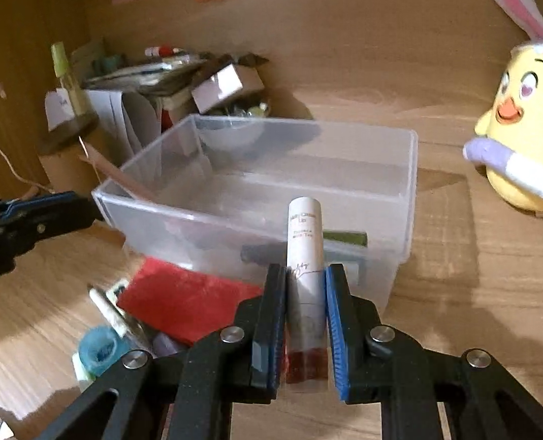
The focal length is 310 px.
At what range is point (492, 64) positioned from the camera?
275mm

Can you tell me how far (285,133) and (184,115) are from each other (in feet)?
0.53

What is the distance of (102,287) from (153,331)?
0.319 feet

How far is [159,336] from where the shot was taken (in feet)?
0.65

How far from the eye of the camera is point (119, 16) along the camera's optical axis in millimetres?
412

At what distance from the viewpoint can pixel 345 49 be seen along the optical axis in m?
0.34

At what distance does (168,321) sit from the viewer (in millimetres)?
199

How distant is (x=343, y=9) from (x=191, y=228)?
310 millimetres

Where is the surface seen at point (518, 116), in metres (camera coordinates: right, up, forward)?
(0.221, 0.090, 0.205)

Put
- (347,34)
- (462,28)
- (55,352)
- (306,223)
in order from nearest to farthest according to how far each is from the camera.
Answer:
(306,223), (55,352), (462,28), (347,34)

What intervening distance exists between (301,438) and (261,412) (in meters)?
0.03

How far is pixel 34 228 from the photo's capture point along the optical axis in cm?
13.2

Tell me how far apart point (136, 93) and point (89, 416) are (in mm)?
364

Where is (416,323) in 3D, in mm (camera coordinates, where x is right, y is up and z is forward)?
(102, -76, 199)

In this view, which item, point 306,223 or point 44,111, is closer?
point 306,223

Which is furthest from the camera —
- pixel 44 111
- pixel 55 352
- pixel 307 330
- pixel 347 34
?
pixel 44 111

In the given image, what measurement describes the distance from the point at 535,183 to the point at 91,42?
2.126ft

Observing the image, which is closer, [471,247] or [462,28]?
[471,247]

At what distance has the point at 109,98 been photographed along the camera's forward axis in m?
0.32

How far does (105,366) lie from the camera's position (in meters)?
0.18

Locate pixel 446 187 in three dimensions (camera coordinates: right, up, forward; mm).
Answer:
(192, 33, 306)

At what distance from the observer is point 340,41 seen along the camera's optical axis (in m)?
0.34

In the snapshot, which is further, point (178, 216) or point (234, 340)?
point (178, 216)
